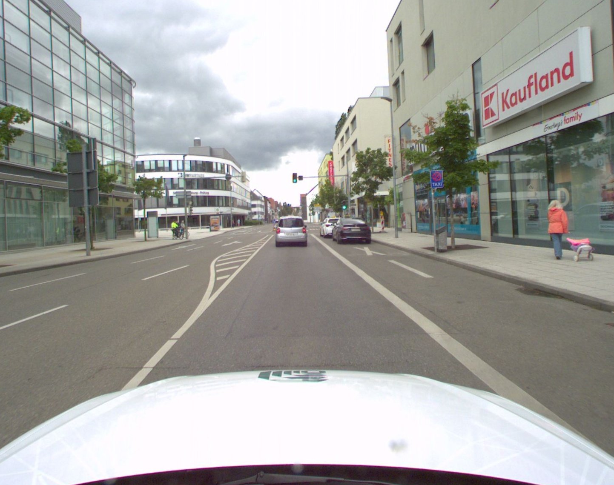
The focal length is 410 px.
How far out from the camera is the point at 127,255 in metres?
20.8

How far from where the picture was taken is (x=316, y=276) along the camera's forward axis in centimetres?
1032

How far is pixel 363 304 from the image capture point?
700 centimetres

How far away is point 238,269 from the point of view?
466 inches

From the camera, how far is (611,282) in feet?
25.8

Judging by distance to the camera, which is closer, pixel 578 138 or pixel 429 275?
pixel 429 275

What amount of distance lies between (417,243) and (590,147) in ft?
27.2

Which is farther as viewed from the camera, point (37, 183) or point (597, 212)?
point (37, 183)

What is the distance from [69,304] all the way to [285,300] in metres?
4.07

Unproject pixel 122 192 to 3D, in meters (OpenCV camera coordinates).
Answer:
(-16.62, -4.43, 36.05)

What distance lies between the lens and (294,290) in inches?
330

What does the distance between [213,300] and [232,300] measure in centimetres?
34

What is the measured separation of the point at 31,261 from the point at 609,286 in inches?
787

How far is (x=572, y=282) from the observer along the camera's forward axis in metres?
8.19

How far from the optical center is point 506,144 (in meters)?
16.2

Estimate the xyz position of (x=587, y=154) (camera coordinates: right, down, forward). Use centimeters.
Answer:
(910, -287, 1379)

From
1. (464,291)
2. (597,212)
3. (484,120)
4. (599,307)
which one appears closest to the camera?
(599,307)

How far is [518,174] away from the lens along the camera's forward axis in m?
17.5

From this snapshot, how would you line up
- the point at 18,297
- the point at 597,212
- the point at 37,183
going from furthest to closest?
the point at 37,183 > the point at 597,212 > the point at 18,297

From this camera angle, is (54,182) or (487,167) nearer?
(487,167)

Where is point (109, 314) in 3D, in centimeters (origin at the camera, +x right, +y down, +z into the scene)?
(-320, 114, 659)

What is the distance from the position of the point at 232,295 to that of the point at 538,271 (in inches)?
269

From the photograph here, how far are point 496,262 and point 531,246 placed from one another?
4.35 meters
